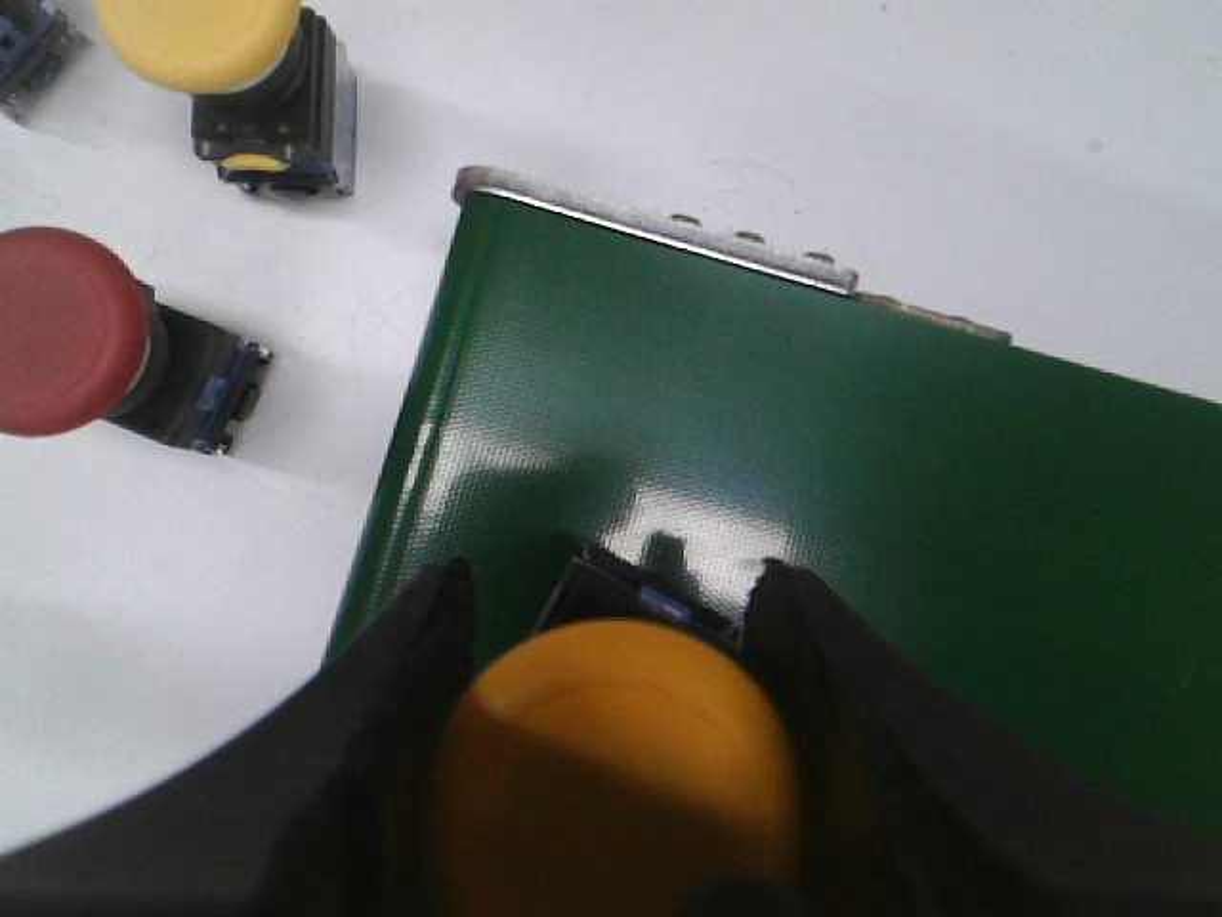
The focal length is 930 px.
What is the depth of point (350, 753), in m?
0.079
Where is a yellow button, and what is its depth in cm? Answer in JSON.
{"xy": [621, 767], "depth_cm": 9.5}
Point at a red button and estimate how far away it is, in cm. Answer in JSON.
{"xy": [67, 352], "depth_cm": 16.9}
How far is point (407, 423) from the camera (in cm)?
18.0
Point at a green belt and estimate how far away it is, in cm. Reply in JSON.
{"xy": [860, 497], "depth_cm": 18.0}
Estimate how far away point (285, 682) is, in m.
0.237
